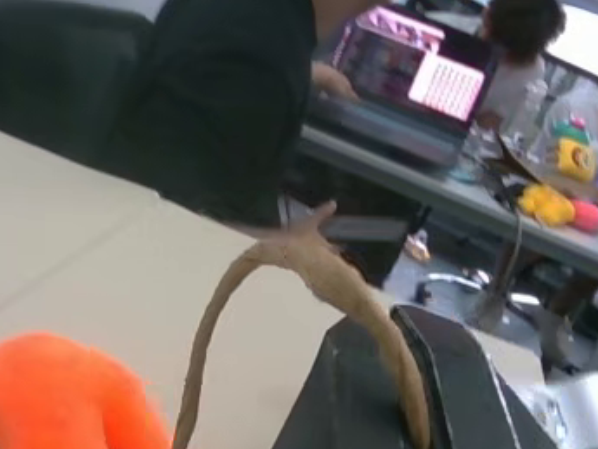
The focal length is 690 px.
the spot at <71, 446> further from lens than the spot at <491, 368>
Yes
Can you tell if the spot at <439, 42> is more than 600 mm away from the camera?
Yes
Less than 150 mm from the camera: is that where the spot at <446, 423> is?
Yes
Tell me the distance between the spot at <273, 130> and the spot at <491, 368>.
873 mm
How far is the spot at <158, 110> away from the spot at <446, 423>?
882 mm
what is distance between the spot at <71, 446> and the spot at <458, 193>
1073 mm
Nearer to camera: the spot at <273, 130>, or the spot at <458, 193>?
The spot at <273, 130>
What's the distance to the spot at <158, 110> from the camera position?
907 mm
